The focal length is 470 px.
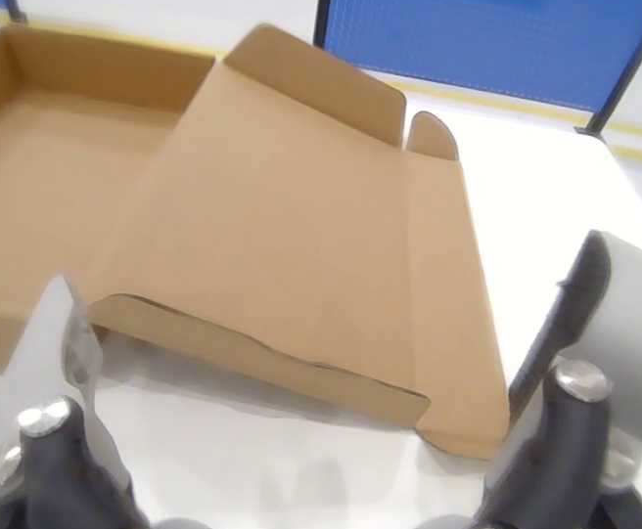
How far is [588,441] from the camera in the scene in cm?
7.3

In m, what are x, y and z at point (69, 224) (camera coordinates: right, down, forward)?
(-0.197, -0.031, 0.366)

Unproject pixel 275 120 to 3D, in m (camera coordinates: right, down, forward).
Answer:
(-0.043, -0.130, 0.423)

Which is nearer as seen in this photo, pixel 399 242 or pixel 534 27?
pixel 399 242

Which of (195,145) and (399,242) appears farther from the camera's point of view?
(399,242)

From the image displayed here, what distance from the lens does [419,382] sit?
1.013 feet

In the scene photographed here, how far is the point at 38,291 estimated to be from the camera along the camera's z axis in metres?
0.32

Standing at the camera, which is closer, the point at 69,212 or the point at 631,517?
the point at 631,517

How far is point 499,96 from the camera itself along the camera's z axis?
238.9 cm

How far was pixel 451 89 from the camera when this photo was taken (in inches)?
93.17

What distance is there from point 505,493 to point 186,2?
2.49 m

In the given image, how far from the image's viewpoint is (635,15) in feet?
6.74

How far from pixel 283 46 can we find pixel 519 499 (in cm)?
45.4

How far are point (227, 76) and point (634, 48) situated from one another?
2513mm

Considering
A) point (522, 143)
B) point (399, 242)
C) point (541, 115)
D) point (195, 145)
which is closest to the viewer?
point (195, 145)

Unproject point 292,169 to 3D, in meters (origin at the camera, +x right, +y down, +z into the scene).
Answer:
(-0.025, -0.078, 0.389)

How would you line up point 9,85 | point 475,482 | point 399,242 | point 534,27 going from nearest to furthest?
1. point 475,482
2. point 399,242
3. point 9,85
4. point 534,27

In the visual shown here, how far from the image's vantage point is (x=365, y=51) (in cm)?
223.7

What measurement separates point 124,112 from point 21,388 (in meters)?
0.46

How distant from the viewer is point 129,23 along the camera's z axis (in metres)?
2.22

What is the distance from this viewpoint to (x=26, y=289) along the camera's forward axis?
32.1 centimetres

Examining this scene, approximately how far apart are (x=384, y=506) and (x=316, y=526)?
3.9 cm

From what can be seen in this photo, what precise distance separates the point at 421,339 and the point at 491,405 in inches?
2.46
